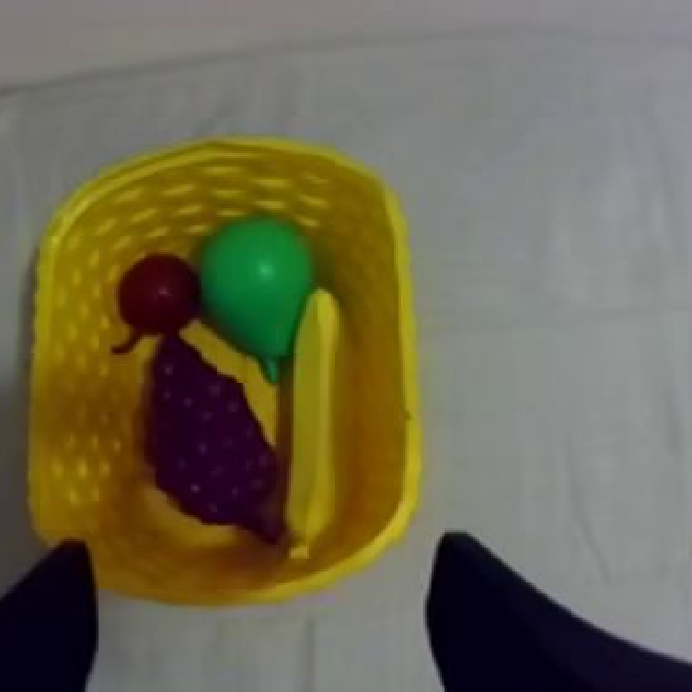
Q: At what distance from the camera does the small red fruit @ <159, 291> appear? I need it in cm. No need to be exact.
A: 43 cm, roughly.
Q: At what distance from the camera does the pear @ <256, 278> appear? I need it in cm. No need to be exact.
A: 40 cm, roughly.
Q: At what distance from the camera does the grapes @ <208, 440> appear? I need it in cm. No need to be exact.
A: 39 cm, roughly.
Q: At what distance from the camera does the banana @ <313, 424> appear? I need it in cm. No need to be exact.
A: 38 cm, roughly.
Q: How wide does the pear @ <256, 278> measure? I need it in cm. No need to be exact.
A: roughly 6 cm
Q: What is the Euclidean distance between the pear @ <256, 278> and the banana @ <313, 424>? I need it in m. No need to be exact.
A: 0.09 m or so.
